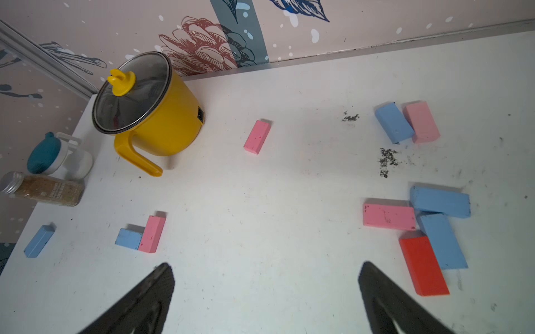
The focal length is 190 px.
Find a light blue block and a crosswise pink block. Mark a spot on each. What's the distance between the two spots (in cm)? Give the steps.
Light blue block: pixel (433, 224), depth ≈ 24.1 cm
Crosswise pink block: pixel (393, 217), depth ≈ 25.6 cm
Gap across the image ≈ 4.3 cm
Depth gap = 25.6 - 24.1 = 1.5 cm
Distance = sqrt(gap across the image^2 + depth gap^2) = sqrt(4.3^2 + 1.5^2) = 4.6 cm
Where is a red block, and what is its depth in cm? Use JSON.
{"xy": [422, 263], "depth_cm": 23.1}
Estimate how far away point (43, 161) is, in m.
0.41
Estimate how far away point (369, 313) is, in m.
0.09
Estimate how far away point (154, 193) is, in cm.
40.0
